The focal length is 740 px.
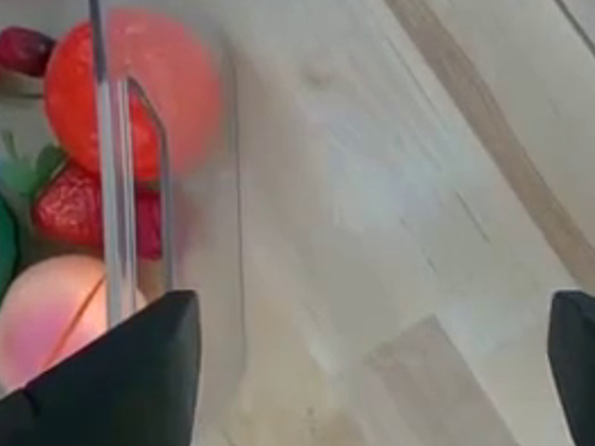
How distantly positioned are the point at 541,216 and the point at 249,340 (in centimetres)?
10.9

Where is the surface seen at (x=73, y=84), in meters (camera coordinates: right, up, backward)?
(-0.069, 0.043, -0.230)

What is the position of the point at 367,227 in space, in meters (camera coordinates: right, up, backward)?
(0.024, -0.001, -0.251)

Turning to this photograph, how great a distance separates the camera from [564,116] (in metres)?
0.230

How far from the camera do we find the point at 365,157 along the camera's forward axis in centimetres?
25.0

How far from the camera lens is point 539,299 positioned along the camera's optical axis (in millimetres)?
236

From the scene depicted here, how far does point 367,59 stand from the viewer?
0.247 m

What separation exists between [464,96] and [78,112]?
0.405 feet

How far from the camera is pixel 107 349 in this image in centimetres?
8.5

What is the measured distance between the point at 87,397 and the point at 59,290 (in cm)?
17.6

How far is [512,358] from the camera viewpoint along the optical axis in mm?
239

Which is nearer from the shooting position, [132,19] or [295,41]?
[132,19]

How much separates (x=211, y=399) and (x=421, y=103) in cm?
13.0

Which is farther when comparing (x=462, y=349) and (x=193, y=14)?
(x=193, y=14)

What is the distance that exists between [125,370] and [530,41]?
19.4 centimetres

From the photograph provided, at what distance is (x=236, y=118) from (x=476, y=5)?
9.0 cm

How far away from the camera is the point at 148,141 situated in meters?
0.233

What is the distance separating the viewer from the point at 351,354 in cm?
25.5

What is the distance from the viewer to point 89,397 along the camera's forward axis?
0.238ft

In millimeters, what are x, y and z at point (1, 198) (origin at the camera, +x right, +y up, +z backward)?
(-102, 9, -259)
